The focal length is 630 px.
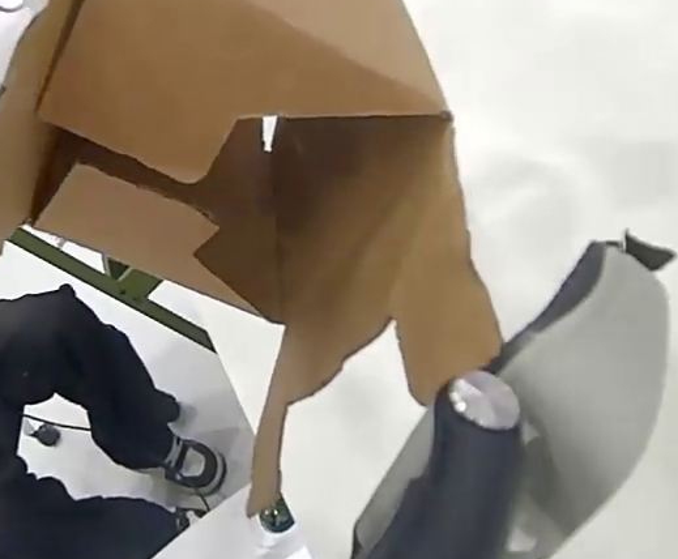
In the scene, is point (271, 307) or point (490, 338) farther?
point (271, 307)

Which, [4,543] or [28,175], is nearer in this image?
[28,175]

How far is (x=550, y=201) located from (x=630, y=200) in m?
0.041

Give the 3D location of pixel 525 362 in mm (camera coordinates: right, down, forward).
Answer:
(24, 11, 95)

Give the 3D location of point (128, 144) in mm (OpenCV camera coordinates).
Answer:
(-44, -27, 122)

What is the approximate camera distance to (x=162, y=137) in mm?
123

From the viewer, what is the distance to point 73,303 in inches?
35.76

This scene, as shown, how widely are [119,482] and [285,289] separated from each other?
52.64 inches

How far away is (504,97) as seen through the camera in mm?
440

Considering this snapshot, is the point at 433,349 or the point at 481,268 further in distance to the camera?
the point at 481,268

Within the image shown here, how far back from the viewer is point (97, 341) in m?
0.922

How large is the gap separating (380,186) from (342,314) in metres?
0.029

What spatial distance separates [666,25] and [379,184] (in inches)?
12.67

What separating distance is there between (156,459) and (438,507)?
1.133 meters

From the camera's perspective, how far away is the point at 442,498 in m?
0.082

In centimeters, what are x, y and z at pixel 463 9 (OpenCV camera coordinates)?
(9.0, -20.1, 49.1)

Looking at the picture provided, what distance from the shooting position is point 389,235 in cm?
13.7

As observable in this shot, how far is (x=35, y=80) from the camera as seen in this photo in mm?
105

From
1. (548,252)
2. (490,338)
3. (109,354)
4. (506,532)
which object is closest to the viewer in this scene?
(506,532)

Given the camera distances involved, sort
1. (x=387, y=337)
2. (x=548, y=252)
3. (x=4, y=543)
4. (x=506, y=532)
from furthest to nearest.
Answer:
(x=4, y=543)
(x=387, y=337)
(x=548, y=252)
(x=506, y=532)

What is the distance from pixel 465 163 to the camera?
0.439 meters

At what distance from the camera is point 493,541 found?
0.263 feet

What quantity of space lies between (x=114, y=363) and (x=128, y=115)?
91.2 centimetres
